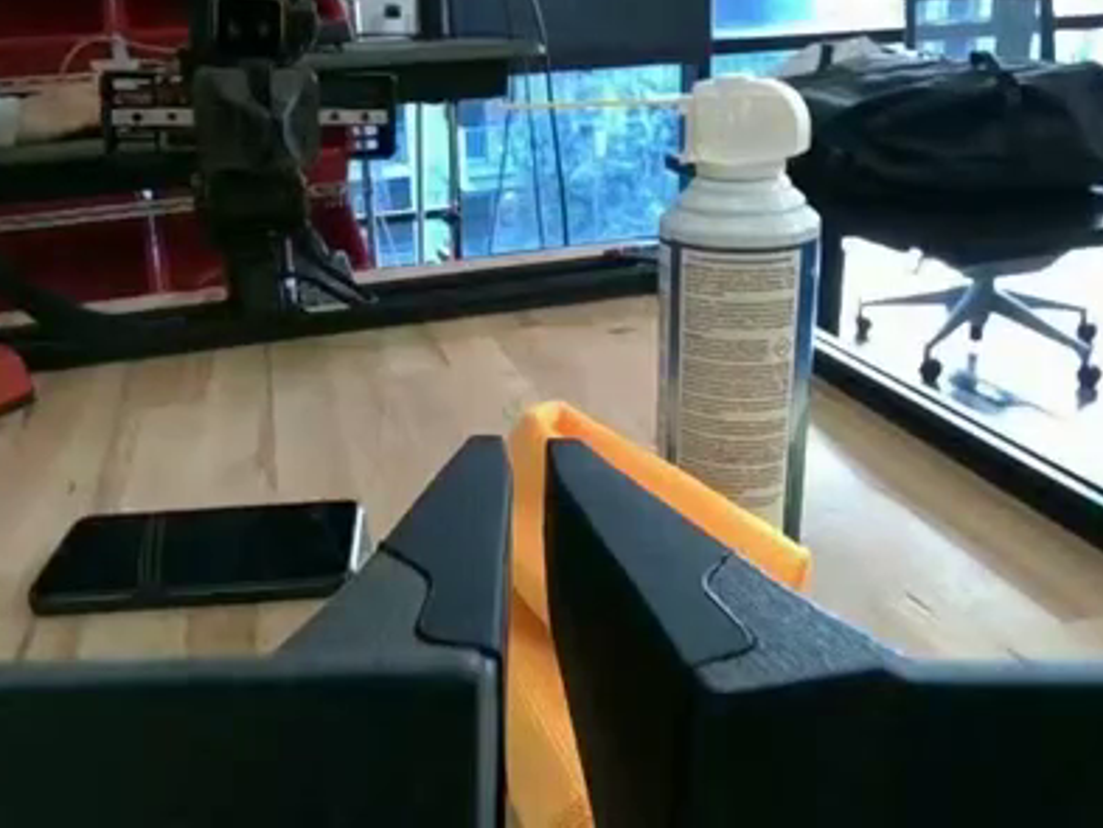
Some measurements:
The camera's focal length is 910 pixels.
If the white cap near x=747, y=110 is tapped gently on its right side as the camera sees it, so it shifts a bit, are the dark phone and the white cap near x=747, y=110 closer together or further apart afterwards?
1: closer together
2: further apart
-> 1
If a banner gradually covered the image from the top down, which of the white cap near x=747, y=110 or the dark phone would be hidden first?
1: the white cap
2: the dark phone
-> 1
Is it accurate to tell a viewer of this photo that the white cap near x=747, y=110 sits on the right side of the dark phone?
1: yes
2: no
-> 1
